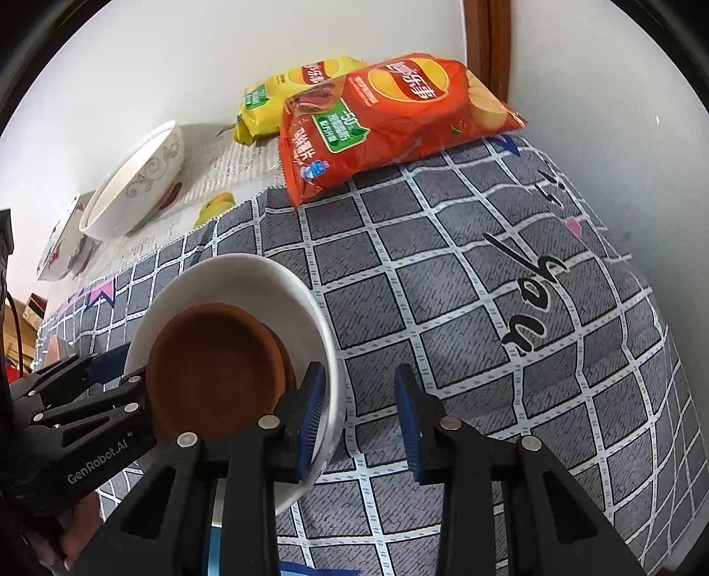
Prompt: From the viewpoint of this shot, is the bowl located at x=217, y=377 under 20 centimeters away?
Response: Yes.

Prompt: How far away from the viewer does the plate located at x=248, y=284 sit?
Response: Estimated at 12.4 centimeters.

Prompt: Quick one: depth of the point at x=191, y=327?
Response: It's about 11.1 centimeters away.

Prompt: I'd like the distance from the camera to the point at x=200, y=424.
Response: Roughly 9.8 centimeters from the viewpoint.

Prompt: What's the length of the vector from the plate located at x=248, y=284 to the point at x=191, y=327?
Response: The distance is about 3.6 centimeters.

